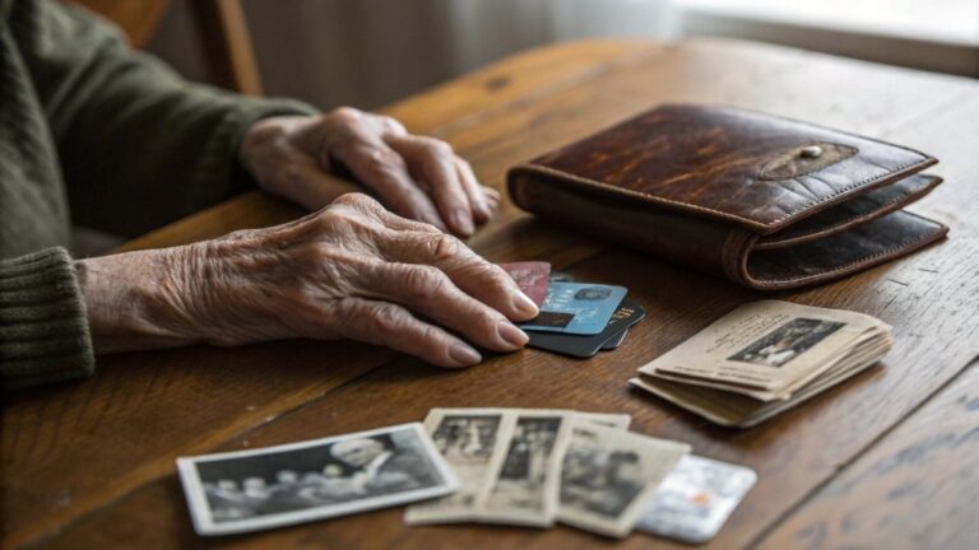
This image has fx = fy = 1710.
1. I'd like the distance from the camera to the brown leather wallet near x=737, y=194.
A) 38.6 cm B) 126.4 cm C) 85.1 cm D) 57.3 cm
C) 85.1 cm
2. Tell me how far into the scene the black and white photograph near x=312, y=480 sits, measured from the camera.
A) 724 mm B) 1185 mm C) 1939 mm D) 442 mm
A) 724 mm
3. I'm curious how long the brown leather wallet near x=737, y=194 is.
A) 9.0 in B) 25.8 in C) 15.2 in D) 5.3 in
A) 9.0 in
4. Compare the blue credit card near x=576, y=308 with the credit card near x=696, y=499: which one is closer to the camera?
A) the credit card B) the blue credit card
A) the credit card
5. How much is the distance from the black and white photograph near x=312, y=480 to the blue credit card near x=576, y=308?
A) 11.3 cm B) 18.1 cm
B) 18.1 cm
